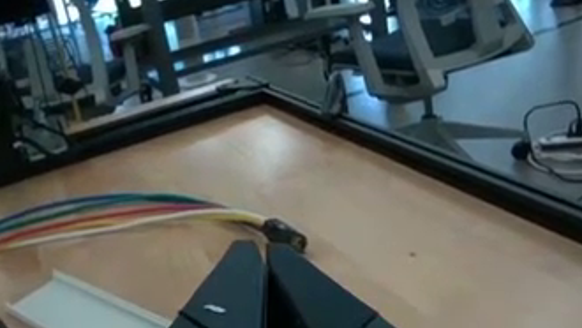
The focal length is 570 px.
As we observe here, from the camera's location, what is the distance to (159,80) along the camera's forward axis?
2.67 m

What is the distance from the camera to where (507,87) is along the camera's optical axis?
3.02 m

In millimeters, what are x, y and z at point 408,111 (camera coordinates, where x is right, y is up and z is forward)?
(473, 215, 2470)

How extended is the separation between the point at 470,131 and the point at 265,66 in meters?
1.67

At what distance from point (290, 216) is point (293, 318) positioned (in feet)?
1.41

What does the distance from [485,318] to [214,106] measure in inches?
20.38

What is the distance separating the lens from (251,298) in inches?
3.10

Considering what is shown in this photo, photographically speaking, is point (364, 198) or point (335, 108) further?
point (335, 108)

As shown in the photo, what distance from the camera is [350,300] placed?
0.08 metres

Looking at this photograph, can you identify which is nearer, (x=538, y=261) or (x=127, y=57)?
(x=538, y=261)

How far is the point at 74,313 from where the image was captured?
1.338 feet

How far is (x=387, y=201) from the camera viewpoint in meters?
0.50

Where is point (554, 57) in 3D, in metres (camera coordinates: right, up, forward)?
(1.412, 0.580, 3.348)

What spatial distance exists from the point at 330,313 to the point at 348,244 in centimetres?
38.1

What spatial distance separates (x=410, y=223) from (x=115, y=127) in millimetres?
461

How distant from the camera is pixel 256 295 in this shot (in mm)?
80

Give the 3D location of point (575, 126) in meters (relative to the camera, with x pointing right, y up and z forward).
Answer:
(1.093, 0.146, 2.406)

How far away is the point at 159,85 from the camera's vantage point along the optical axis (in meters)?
2.68

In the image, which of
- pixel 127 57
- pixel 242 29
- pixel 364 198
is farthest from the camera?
pixel 242 29

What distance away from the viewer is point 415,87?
193.1 centimetres

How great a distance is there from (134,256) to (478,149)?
209.9 cm

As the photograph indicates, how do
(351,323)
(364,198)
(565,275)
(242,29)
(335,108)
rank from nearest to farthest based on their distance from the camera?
(351,323)
(565,275)
(364,198)
(335,108)
(242,29)

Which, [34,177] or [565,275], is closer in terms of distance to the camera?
[565,275]
